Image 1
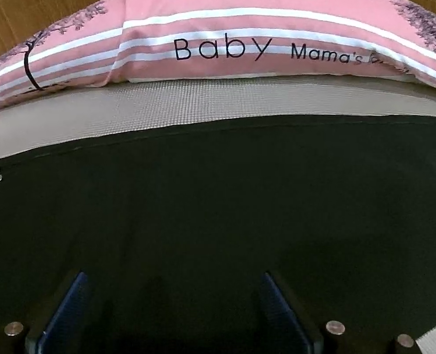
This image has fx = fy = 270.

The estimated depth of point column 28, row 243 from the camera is 0.165 m.
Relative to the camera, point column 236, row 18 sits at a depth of 0.234 m.
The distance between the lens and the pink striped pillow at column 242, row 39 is 0.242 m.
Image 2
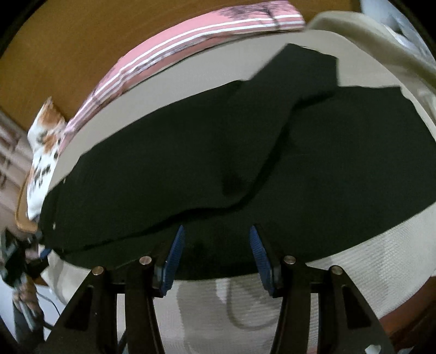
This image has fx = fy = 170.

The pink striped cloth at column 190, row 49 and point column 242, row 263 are 0.474 m apart.
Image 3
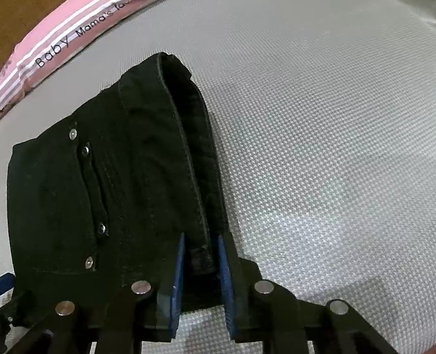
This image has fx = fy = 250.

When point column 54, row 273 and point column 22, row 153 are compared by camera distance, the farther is point column 22, row 153.
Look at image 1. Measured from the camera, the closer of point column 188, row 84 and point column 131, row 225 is point column 131, row 225.
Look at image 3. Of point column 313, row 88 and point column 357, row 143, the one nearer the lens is point column 357, row 143.
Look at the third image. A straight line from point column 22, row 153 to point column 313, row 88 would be 0.318 m long.
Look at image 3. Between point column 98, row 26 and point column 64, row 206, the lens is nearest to point column 64, row 206.
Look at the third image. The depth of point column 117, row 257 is 0.162 m.
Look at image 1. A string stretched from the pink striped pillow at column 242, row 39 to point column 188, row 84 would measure 0.077 m.
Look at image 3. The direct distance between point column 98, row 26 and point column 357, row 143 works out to 0.471 m.
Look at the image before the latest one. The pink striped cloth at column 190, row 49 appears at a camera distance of 0.330 m.
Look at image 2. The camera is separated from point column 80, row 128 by 0.491 m.
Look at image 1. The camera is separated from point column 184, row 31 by 0.239 m.
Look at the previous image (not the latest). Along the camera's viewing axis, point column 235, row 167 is 0.178 m out.
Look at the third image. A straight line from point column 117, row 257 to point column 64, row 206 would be 0.074 m long.
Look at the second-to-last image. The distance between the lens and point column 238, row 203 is 0.165 m.
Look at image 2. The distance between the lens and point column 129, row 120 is 0.318 m.
